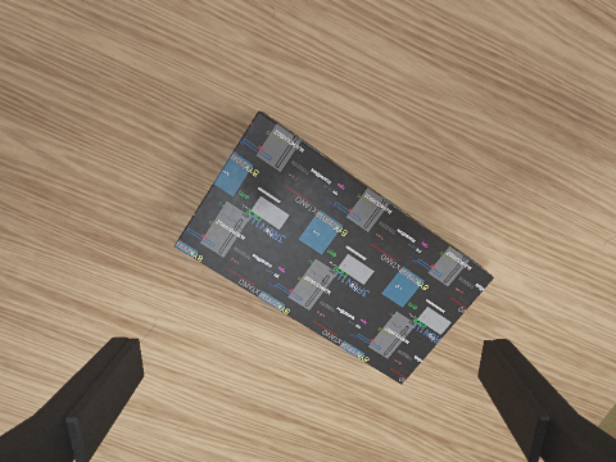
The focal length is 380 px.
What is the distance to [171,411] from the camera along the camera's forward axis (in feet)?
0.86

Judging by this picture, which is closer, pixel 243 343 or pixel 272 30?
pixel 272 30

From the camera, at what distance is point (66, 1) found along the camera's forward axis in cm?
19.7

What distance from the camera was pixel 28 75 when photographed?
0.21 m

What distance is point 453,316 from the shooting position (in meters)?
0.21

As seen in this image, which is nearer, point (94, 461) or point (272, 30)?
point (272, 30)

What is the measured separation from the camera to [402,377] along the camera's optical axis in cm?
22.4

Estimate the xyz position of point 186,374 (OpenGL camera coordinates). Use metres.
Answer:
(-0.078, -0.093, -0.253)

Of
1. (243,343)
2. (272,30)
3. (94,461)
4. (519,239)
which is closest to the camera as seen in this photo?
(272,30)

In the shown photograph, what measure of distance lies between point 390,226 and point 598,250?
0.446ft

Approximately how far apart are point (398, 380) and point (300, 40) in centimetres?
19.8

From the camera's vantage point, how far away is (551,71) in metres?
0.20

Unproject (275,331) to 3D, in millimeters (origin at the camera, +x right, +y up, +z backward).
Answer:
(-20, -64, -243)

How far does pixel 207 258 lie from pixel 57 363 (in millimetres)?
135

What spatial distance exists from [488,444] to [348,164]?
0.22m

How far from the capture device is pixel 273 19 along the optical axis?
0.20m

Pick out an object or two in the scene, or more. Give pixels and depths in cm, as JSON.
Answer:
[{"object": "box", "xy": [330, 250], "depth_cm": 20.4}]

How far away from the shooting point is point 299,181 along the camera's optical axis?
0.639ft
